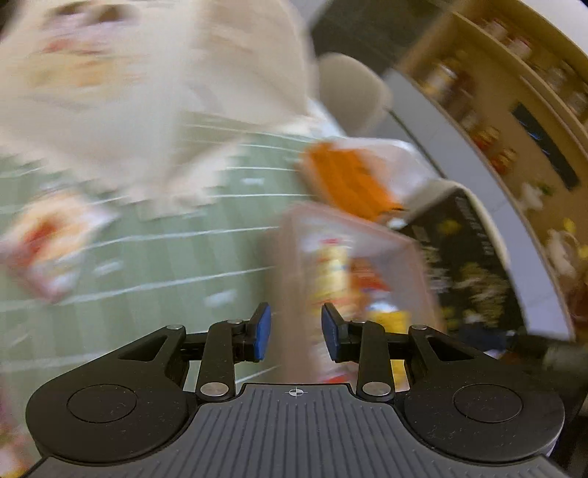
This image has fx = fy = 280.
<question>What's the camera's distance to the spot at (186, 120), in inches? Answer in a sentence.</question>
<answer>Seen from the camera, the spot at (186, 120) lies at a depth of 13.8 inches.</answer>
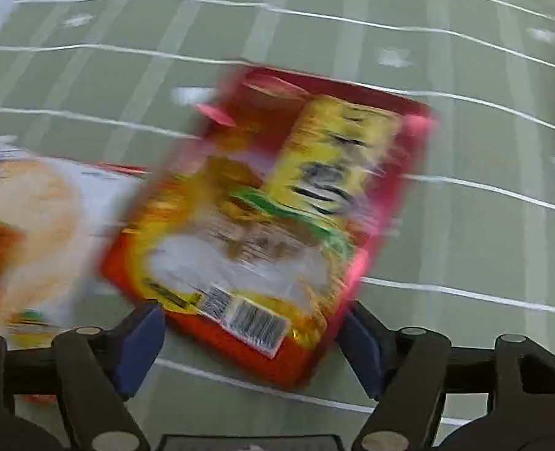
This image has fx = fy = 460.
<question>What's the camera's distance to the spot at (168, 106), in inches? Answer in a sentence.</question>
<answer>Seen from the camera, the spot at (168, 106) lies at a depth of 8.5 inches.</answer>
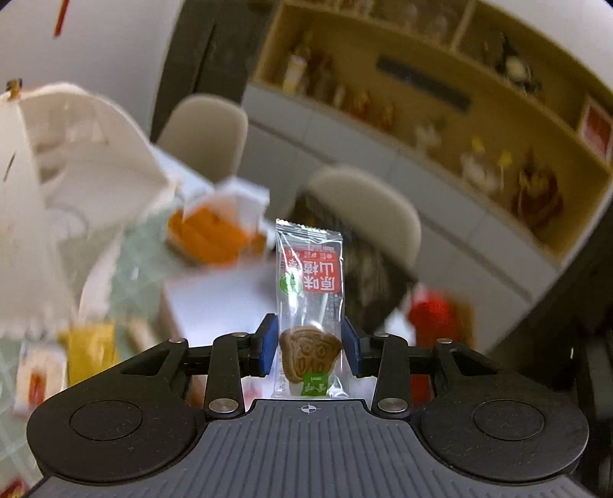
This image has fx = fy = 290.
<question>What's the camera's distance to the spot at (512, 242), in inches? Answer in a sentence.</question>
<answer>Seen from the camera, the spot at (512, 242) lies at a depth of 35.0 inches.</answer>
